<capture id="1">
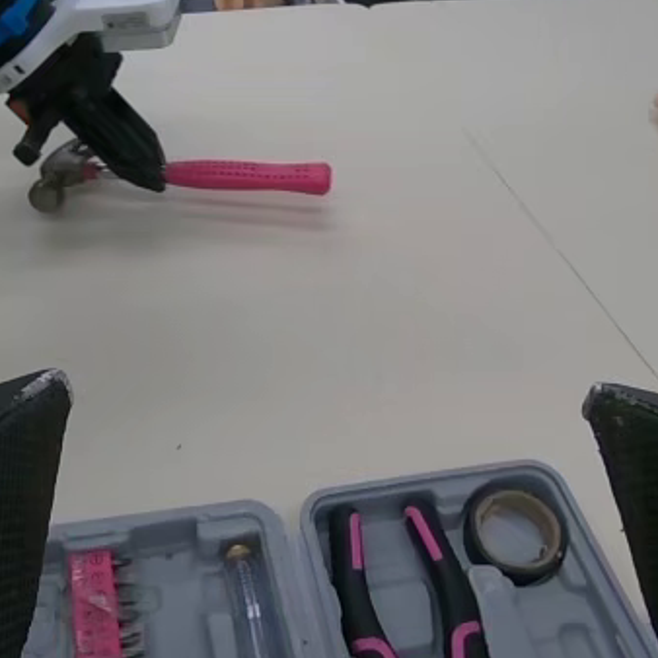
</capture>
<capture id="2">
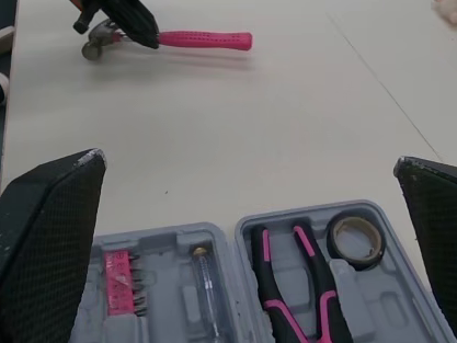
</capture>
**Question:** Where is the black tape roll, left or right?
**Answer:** right

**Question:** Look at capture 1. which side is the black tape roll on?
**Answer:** right

